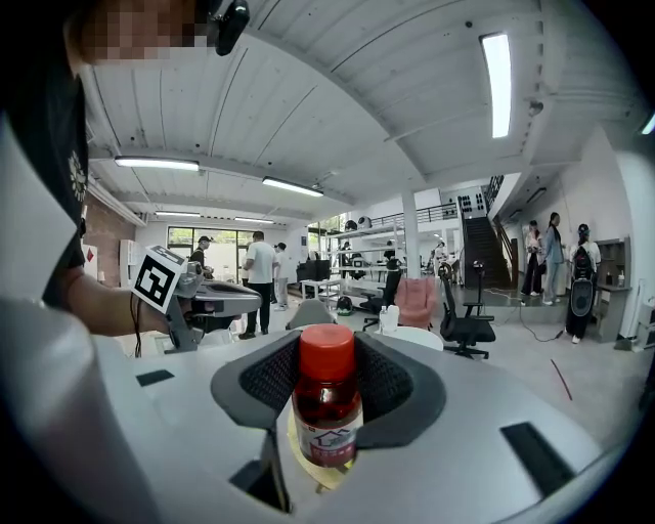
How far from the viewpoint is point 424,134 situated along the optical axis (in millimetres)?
1576

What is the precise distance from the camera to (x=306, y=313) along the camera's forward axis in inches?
63.37

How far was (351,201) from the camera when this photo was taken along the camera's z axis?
3976 mm

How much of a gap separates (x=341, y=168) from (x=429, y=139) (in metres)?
1.38

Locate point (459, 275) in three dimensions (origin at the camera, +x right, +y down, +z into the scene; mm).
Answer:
(3966, 544, 3903)

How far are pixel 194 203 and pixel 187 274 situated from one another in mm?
4629

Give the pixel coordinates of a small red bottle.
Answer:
(325, 400)

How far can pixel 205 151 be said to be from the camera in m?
1.71

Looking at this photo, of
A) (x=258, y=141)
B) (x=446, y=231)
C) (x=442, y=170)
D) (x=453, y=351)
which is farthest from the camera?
(x=446, y=231)

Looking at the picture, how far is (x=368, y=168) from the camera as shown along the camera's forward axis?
2588 millimetres

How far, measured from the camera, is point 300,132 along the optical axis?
66.19 inches

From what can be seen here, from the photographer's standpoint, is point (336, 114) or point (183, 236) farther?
point (183, 236)

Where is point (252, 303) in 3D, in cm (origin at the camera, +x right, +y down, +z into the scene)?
(-11.8, 7.0, 22.1)

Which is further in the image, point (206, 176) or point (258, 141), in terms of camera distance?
point (206, 176)

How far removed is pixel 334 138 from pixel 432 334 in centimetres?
245.3

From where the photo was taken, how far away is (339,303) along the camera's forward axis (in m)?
3.32

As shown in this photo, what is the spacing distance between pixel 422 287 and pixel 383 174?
88.16 inches

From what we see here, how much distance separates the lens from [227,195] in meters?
3.38
